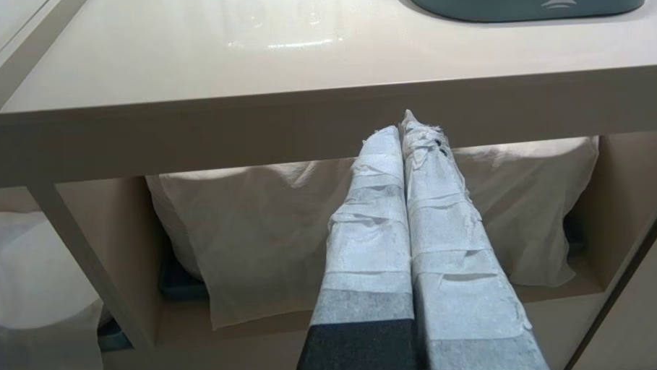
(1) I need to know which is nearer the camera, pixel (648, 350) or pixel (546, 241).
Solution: pixel (546, 241)
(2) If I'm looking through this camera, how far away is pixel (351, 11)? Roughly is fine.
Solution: 597 millimeters
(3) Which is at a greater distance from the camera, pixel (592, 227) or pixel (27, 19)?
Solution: pixel (592, 227)
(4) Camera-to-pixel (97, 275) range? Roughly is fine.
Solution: 673 millimeters
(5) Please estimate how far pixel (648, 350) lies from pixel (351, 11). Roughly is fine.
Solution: 981 millimeters
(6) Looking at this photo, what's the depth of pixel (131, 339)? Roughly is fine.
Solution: 786 millimeters
